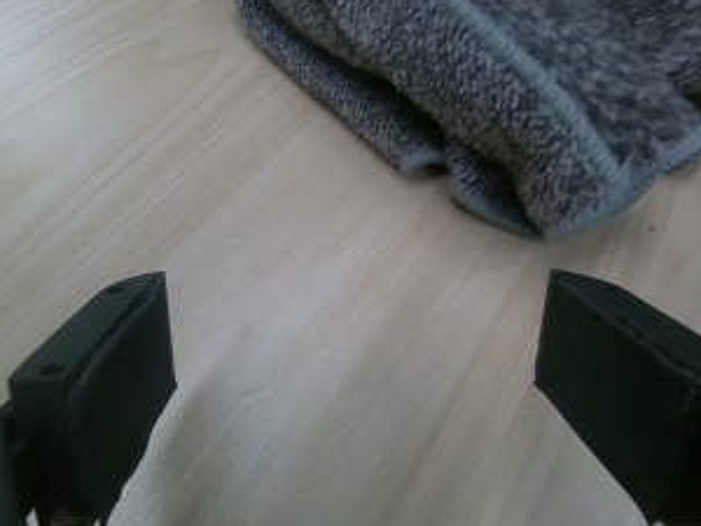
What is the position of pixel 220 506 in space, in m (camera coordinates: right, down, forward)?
(-0.028, 0.053, 0.108)

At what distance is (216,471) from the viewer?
0.111 m

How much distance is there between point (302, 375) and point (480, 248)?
0.216ft

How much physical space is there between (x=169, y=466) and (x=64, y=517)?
50mm

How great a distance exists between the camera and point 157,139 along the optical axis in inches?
6.25

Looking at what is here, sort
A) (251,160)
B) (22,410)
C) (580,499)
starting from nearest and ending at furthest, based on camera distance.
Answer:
1. (22,410)
2. (580,499)
3. (251,160)

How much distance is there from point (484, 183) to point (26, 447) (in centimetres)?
13.2

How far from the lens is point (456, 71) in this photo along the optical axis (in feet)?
0.436

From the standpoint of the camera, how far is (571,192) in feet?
0.408

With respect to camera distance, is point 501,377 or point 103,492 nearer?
point 103,492

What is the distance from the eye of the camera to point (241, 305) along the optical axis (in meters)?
0.133

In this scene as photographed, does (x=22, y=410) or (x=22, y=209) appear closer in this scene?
(x=22, y=410)

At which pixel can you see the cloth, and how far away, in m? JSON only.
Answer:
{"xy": [533, 94], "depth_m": 0.126}

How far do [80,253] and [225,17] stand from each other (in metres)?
0.115

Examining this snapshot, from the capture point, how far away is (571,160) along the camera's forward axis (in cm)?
12.3

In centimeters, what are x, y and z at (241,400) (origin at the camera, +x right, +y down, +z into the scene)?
(-2.6, 3.3, 12.0)

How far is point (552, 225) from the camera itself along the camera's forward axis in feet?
0.434

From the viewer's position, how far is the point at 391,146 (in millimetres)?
160
